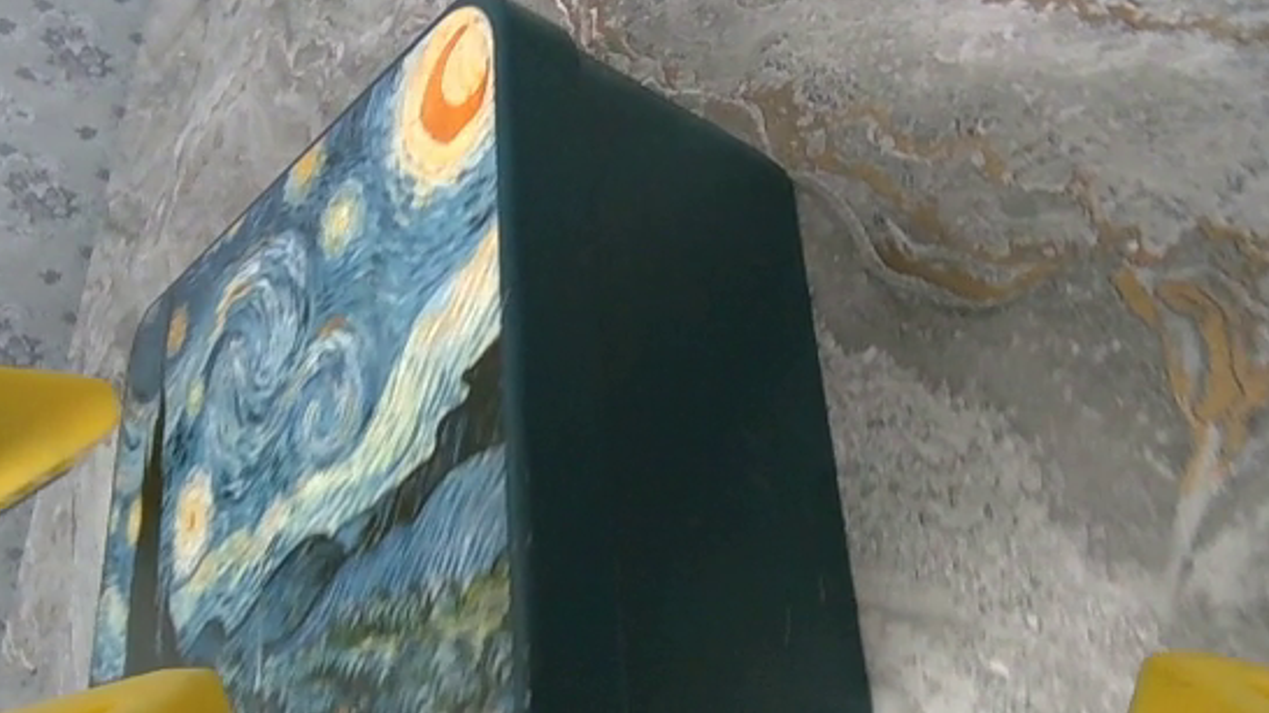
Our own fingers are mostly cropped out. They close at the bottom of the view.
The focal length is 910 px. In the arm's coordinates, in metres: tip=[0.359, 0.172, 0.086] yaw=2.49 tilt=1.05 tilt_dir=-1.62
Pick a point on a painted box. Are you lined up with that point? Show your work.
Painted box: at (475, 481)
Going straight down, the gripper lands at: (997, 695)
Error right in the picture ~ -0.031 m
Error up in the picture ~ 0.027 m
Picture right, in the arm's axes = (cos(yaw), sin(yaw)) = (cos(2.49), sin(2.49)) = (-0.795, 0.606)
Picture up, in the arm's axes = (-sin(yaw), cos(yaw)) = (-0.606, -0.795)
Move = error right * picture right + error up * picture up = -0.031 * (-0.795, 0.606) + 0.027 * (-0.606, -0.795) = (0.008, -0.040) m
Goal = tip + move = (0.359, 0.172) + (0.008, -0.040) = (0.367, 0.132) m
Length of the move = sqrt(0.008**2 + (-0.040)**2) = 0.041 m
Lined up (within 0.02 m)? 0.041 >= 0.02, so no
